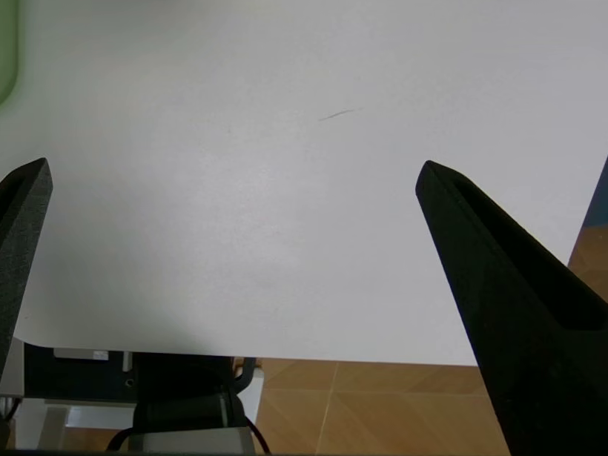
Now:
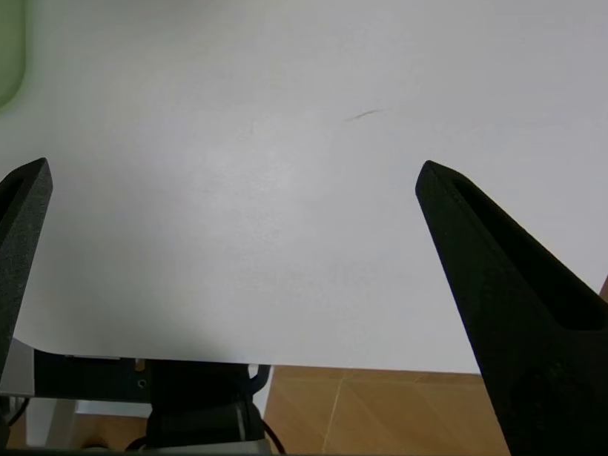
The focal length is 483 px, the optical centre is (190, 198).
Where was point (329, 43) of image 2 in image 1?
[302, 49]
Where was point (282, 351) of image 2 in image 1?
[264, 343]
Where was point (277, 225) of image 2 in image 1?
[257, 221]
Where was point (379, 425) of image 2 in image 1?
[369, 436]
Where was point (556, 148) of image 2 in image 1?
[516, 148]
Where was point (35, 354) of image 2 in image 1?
[26, 351]
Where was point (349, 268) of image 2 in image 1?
[326, 263]
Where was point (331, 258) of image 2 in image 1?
[309, 253]
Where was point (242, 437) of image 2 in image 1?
[224, 424]
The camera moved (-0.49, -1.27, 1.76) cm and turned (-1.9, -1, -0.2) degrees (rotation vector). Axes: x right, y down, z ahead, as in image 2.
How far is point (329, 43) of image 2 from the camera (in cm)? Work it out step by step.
In image 1: (302, 49)
Lens distortion: small
With the camera's turn undone = (302, 49) rotated by (1.9, 1, 0.2) degrees = (313, 31)
Parallax in x = 313 - 329 = -16 px
Pixels from centre = 313 - 190 = 123 px
Depth = (focal length * move right - pixels from centre * move ahead) / parallax = (483 * (-0.49) - 123 * 1.76) / (-16) = (-236.67 - 216.48) / (-16) = -453.15 / (-16) = 28.3 cm
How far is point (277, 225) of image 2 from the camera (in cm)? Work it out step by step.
In image 1: (257, 221)
Lens distortion: small
With the camera's turn undone = (257, 221) rotated by (1.9, 1, 0.2) degrees = (265, 205)
Parallax in y = 205 - 225 = -20 px
Pixels from centre = 205 - 198 = 7 px
Depth = (focal length * move down - pixels from centre * move ahead) / parallax = (483 * (-1.27) - 7 * 1.76) / (-20) = (-613.41 - 12.32) / (-20) = -625.73 / (-20) = 31.3 cm
